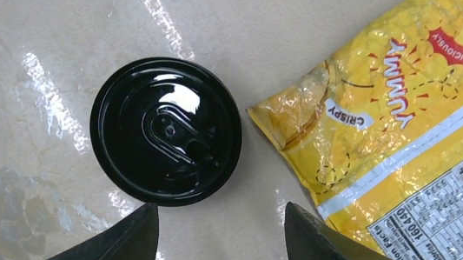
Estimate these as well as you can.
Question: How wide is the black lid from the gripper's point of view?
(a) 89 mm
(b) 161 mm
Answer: a

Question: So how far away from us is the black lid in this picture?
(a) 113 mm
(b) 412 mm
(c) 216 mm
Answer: c

